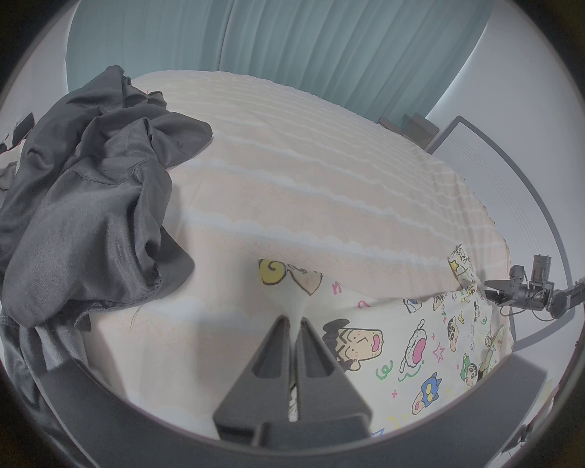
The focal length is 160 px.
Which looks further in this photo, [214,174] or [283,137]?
[283,137]

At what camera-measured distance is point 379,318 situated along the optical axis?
0.118 m

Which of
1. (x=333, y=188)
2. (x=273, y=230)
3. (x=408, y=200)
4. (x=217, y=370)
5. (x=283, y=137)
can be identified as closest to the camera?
(x=217, y=370)

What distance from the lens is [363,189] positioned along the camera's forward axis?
0.242m

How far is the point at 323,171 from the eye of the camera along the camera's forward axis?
232 millimetres

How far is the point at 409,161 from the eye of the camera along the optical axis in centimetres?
53.4

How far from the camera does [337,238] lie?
0.165 m

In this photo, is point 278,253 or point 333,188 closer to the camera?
point 278,253

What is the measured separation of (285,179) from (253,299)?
5.63 inches

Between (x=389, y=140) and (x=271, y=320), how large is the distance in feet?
2.917

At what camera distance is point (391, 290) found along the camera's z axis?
150mm

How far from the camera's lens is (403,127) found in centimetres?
110.6

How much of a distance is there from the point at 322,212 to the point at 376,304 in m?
0.112

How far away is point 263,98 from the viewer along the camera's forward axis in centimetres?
38.0

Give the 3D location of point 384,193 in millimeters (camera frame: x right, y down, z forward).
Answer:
(174, -77, 265)

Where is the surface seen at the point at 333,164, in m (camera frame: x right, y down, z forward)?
(0.072, -0.122, 0.256)

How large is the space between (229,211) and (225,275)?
0.061 metres

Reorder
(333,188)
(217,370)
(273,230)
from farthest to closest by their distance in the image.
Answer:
(333,188) → (273,230) → (217,370)

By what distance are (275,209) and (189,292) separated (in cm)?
10.8

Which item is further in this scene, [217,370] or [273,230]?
[273,230]

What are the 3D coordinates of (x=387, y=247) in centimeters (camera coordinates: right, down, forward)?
(12.2, 1.7, 18.4)

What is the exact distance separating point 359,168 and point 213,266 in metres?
0.299

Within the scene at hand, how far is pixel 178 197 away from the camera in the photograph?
131 mm
